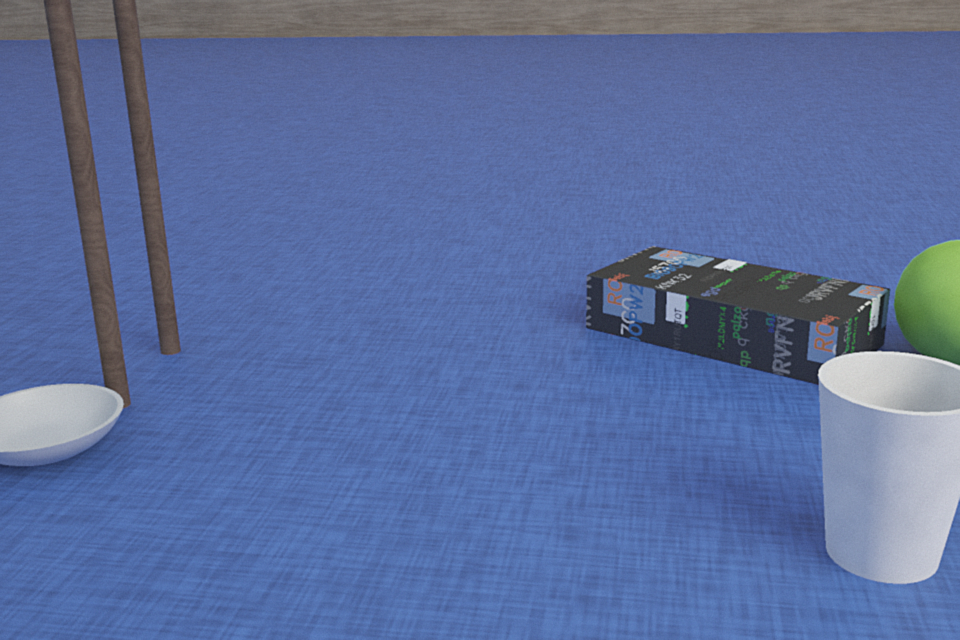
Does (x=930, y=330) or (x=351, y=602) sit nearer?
(x=351, y=602)

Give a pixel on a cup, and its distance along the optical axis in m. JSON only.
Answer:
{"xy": [889, 462], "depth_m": 0.418}

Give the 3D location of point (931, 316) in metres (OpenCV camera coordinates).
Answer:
(0.273, -0.002, 0.633)

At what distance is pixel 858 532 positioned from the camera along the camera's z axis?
440 millimetres

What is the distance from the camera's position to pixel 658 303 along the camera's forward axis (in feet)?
2.283

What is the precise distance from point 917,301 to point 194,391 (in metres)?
0.450

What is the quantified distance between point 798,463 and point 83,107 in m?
0.429

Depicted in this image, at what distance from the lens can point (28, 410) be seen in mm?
605

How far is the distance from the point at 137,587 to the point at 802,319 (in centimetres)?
40.5

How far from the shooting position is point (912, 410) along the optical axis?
0.466m

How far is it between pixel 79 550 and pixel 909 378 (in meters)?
0.384

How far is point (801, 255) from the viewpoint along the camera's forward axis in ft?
2.945

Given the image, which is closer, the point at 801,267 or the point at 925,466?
the point at 925,466

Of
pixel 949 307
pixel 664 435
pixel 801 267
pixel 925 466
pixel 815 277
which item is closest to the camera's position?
pixel 925 466

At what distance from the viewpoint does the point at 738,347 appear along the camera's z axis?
2.186 ft

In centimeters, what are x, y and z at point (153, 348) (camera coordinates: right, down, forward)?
(-22.6, 2.0, 72.5)

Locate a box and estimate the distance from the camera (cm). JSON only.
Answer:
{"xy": [736, 311], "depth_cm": 66.0}

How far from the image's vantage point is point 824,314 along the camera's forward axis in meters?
0.639

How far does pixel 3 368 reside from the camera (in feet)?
2.285
